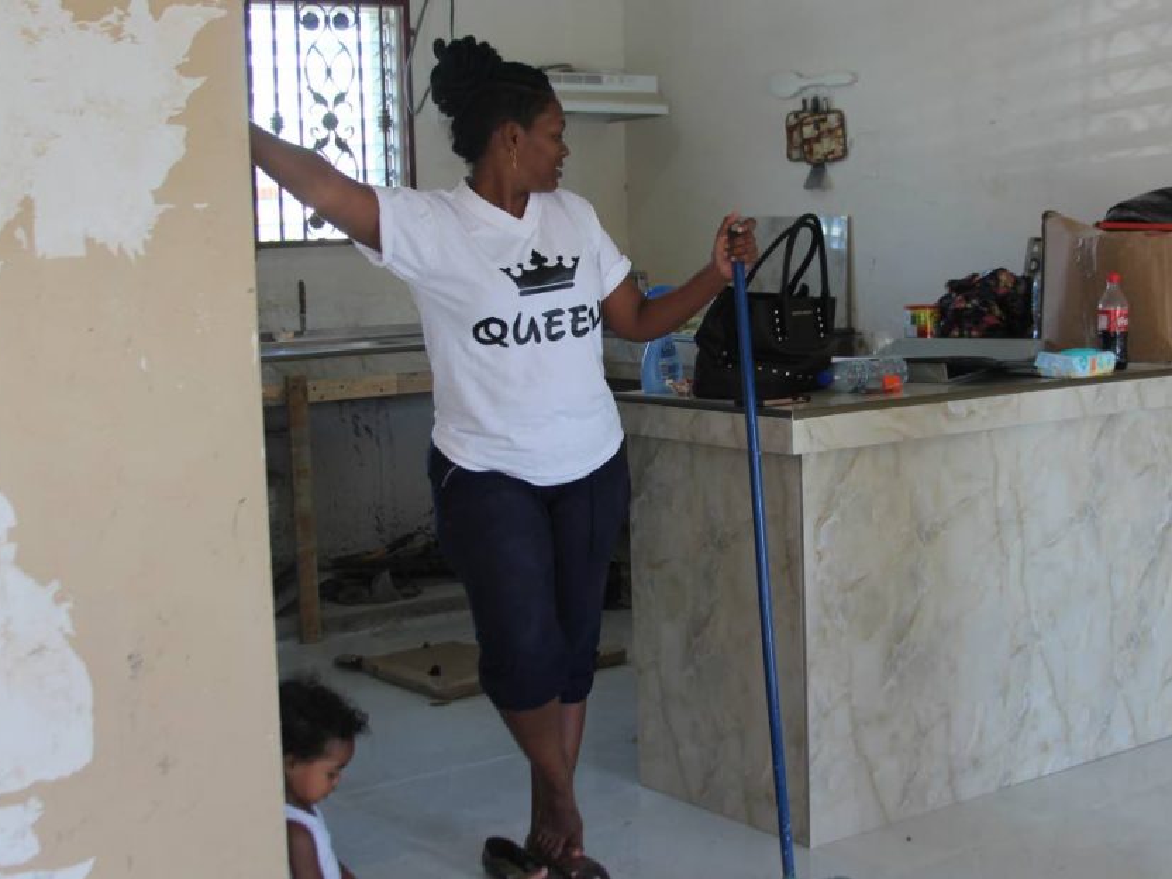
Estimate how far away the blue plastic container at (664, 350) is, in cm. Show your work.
Opposite edges: (662, 285), (661, 395)
Real size ≈ 24.5 cm
Size in pixels = sqrt((662 - 661)^2 + (395 - 285)^2) = 110 px
Focal length ≈ 1550 px
Depth = focal length * real size / size in pixels = 1550 * 24.5 / 110 = 345.2 cm
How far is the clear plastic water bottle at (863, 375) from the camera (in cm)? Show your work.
Opposite edges: (830, 375), (907, 375)
Real size ≈ 16.5 cm
Size in pixels = 907 - 830 = 77 px
Depth = focal length * real size / size in pixels = 1550 * 16.5 / 77 = 332.1 cm
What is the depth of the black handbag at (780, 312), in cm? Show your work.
Opposite edges: (798, 216), (798, 397)
Real size ≈ 36.9 cm
Size in pixels = 397 - 216 = 181 px
Depth = focal length * real size / size in pixels = 1550 * 36.9 / 181 = 316.0 cm
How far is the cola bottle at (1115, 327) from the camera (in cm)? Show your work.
Opposite edges: (1116, 272), (1116, 370)
Real size ≈ 23.5 cm
Size in pixels = 370 - 272 = 98 px
Depth = focal length * real size / size in pixels = 1550 * 23.5 / 98 = 371.7 cm
